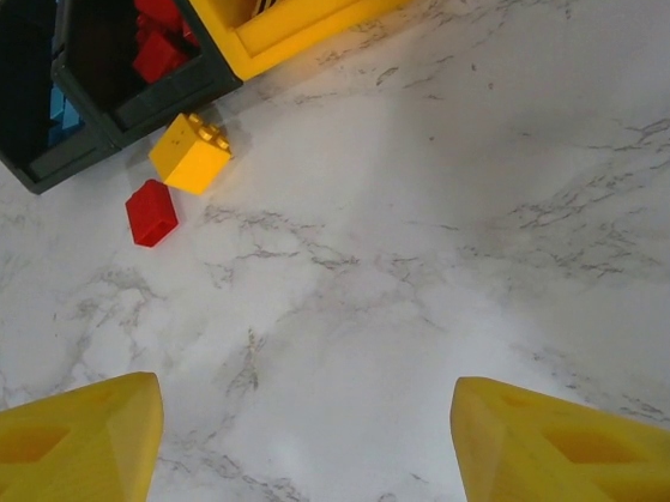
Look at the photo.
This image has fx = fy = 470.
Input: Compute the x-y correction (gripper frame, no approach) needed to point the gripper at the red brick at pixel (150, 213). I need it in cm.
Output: Left 11.1cm / down 6.4cm
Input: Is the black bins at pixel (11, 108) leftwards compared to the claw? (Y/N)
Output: Y
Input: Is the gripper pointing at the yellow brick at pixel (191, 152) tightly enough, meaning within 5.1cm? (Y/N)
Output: N
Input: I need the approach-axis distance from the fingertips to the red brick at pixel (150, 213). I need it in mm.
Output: Around 232mm
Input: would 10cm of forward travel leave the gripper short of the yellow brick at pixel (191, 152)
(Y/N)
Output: Y
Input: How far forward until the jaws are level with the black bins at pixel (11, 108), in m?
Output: Around 0.337m
